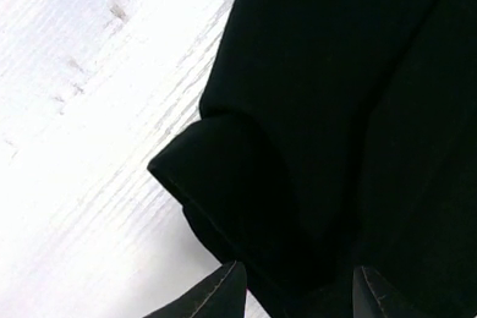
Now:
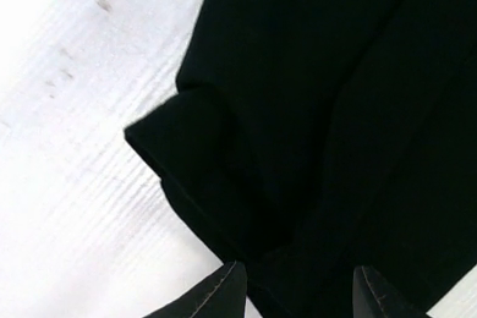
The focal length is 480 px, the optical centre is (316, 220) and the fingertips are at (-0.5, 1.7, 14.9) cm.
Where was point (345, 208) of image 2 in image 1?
[378, 232]
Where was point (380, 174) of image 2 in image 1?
[414, 196]
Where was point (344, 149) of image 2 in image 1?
[376, 171]
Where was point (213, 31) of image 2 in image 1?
[241, 51]
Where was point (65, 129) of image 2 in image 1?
[76, 148]
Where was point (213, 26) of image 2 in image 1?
[241, 45]
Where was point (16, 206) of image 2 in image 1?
[23, 231]
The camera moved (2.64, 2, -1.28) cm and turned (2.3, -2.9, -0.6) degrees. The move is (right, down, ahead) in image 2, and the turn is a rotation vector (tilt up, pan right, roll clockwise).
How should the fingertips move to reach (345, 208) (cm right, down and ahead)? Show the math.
In image 1: (378, 232)
Lens distortion: small
With the camera's turn undone = (378, 232) rotated by (-2.3, 2.9, 0.6) degrees = (403, 252)
Shift in x = 403 - 345 = 58 px
Pixels from centre = 403 - 316 = 87 px
Depth = (focal length * move right - pixels from centre * move ahead) / shift = (480 * 2.64 - 87 * (-1.28)) / 58 = (1267.2 - (-111.36)) / 58 = 1378.56 / 58 = 23.8 cm
Right of the camera = (x - centre x) * depth / focal length = (345 - 316) * 23.8 / 480 = 1.4 cm
Down from the camera = (y - centre y) * depth / focal length = (208 - 220) * 23.8 / 480 = -0.6 cm
From the fingertips = (right, down, depth) - fingertips = (1.4, -0.6, 23.8) - (-0.5, 1.7, 14.9) = (1.9, -2.3, 8.9) cm
Between the fingers? no
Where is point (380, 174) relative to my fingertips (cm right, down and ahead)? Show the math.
In image 1: (414, 196)
Lens distortion: small
With the camera's turn undone = (414, 196) rotated by (-2.3, 2.9, 0.6) degrees = (440, 216)
Shift in x = 440 - 380 = 60 px
Pixels from centre = 440 - 316 = 124 px
Depth = (focal length * move right - pixels from centre * move ahead) / shift = (480 * 2.64 - 124 * (-1.28)) / 60 = (1267.2 - (-158.72)) / 60 = 1425.92 / 60 = 23.8 cm
Right of the camera = (x - centre x) * depth / focal length = (380 - 316) * 23.8 / 480 = 3.2 cm
Down from the camera = (y - centre y) * depth / focal length = (174 - 220) * 23.8 / 480 = -2.3 cm
From the fingertips = (right, down, depth) - fingertips = (3.2, -2.3, 23.8) - (-0.5, 1.7, 14.9) = (3.7, -4.0, 8.9) cm
Between the fingers? no
